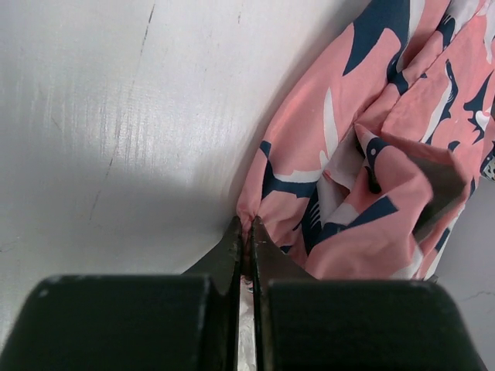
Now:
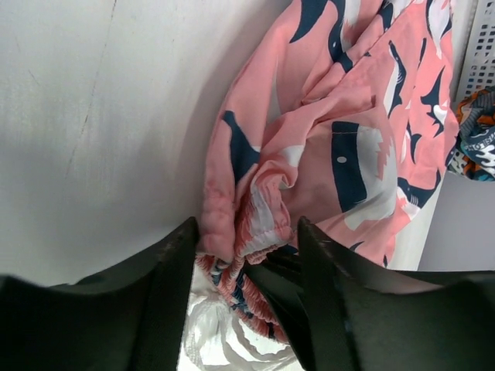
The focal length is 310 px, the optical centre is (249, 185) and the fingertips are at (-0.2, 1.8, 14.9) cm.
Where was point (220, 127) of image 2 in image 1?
[257, 156]
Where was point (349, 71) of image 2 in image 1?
[404, 94]
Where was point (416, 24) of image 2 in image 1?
[475, 37]
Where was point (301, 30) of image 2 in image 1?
[351, 63]
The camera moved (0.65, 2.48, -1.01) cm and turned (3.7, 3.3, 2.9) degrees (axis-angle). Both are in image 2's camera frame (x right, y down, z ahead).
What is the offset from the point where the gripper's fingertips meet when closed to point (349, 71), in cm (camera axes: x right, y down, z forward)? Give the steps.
Same point in image 1: (404, 94)
Lens distortion: small
Without the rotation = (404, 94) rotated by (-3.7, -3.3, -2.9) degrees = (376, 111)
Disparity in y = 111 - 71 = 40 px
Pixels from centre = 111 - 185 = -74 px
Depth = (focal length × move down - pixels from centre × move ahead) / disparity = (310 × 2.48 - (-74) × (-1.01)) / 40 = (768.8 - 74.74) / 40 = 694.06 / 40 = 17.4 cm
Right of the camera = (x - centre x) × depth / focal length = (349 - 249) × 17.4 / 310 = 5.6 cm
Down from the camera = (y - centre y) × depth / focal length = (71 - 185) × 17.4 / 310 = -6.4 cm
From the fingertips = (right, down, depth) - fingertips = (5.6, -6.4, 17.4) - (-0.2, 1.8, 14.9) = (5.8, -8.2, 2.5) cm
Would the fingertips close on that exact spot? no
